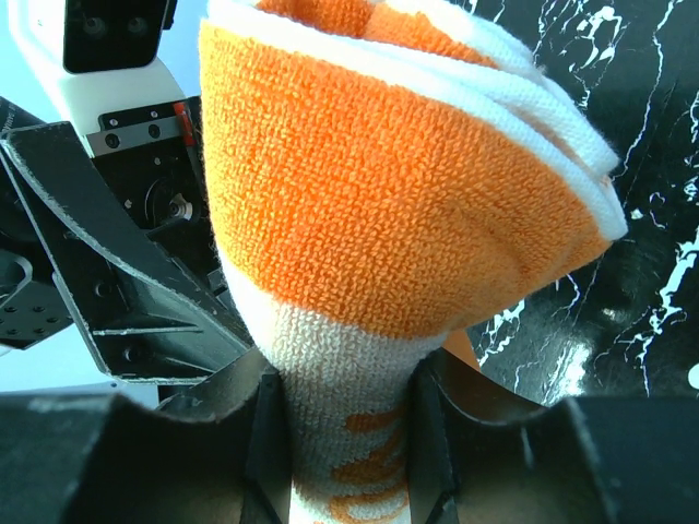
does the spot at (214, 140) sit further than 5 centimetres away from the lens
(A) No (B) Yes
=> (B)
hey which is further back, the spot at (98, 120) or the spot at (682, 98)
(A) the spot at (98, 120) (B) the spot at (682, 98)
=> (B)
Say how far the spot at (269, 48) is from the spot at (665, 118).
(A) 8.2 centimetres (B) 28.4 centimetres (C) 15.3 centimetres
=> (B)
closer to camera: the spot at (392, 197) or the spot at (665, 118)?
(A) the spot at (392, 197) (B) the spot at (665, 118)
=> (A)
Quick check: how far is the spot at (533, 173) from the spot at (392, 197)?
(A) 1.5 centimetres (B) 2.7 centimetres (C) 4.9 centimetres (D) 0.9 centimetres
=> (B)
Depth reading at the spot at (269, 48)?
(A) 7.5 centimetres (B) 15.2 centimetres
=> (A)
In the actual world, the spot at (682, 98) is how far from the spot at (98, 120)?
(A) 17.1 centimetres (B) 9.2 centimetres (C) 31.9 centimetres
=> (C)
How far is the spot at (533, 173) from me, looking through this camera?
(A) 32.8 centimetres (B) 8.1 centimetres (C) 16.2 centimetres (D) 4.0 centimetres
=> (B)
